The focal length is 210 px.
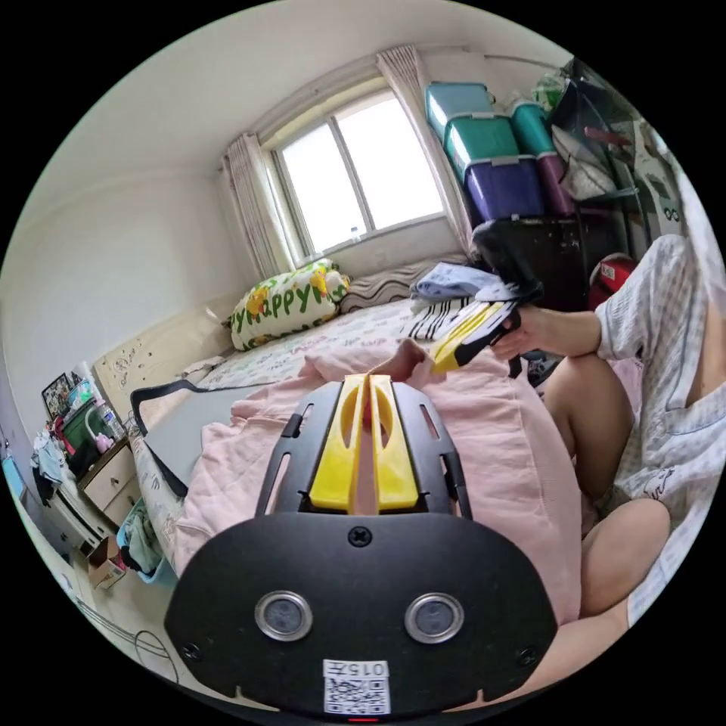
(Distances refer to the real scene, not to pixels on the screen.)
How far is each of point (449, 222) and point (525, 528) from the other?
1.849 m

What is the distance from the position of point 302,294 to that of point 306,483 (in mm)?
1566

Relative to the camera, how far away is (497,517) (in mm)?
159

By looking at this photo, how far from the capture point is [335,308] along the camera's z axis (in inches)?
62.14

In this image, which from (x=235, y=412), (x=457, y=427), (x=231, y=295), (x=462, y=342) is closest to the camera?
(x=462, y=342)

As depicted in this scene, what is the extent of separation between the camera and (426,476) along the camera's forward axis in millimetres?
67

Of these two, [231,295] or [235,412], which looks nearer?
[235,412]

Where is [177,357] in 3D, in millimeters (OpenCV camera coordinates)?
(-1742, -113, 1495)

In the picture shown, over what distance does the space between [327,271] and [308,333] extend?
597 millimetres

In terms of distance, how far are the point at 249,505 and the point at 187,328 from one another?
2.157 meters

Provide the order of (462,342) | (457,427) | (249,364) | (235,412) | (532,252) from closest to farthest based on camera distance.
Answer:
(462,342) < (457,427) < (235,412) < (532,252) < (249,364)

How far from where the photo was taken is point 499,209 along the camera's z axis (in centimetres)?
79.1

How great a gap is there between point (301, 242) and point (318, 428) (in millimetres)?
2526

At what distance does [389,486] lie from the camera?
65 mm

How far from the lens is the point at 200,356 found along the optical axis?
168.4 centimetres

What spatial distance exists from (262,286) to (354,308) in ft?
2.798

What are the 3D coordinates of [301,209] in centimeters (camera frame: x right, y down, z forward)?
(-70.1, -174.4, 186.7)

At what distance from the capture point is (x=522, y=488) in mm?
173

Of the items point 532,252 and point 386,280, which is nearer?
point 532,252

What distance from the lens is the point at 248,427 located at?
44.6 centimetres

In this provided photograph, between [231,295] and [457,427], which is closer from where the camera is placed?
[457,427]

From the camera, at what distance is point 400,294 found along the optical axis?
4.747 feet

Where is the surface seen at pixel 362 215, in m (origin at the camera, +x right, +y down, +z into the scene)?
(-0.027, -1.472, 1.709)
